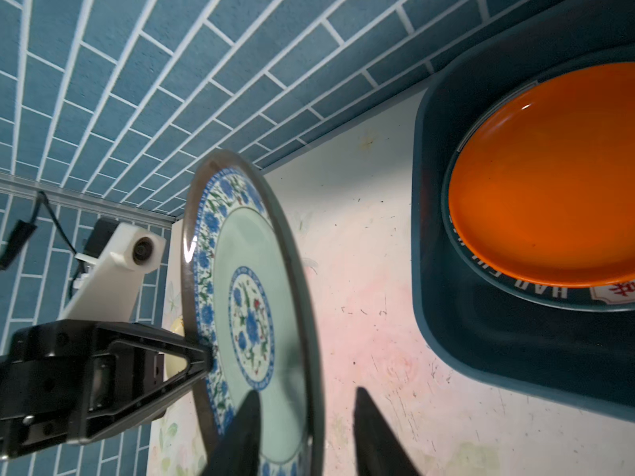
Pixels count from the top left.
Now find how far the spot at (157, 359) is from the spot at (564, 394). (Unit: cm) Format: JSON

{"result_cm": 25.0}

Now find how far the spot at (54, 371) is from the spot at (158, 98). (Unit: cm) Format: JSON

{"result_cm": 35.0}

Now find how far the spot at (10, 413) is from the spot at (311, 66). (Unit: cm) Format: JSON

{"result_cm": 38.5}

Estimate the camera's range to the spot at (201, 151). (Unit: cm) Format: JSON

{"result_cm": 48.7}

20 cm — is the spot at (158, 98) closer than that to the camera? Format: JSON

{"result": false}

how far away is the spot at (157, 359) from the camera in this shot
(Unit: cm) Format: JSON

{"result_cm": 16.6}

